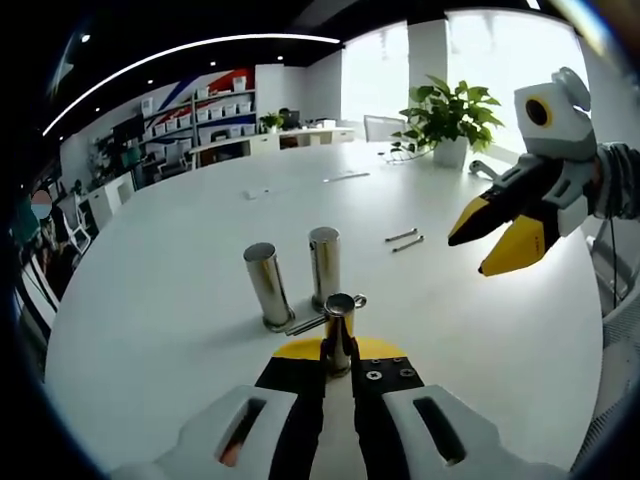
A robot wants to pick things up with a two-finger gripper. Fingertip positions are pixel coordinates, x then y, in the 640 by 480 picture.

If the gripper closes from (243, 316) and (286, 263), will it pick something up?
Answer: Yes

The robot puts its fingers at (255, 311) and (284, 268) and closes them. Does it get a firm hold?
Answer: Yes

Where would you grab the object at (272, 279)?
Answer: [[239, 296], [298, 280]]

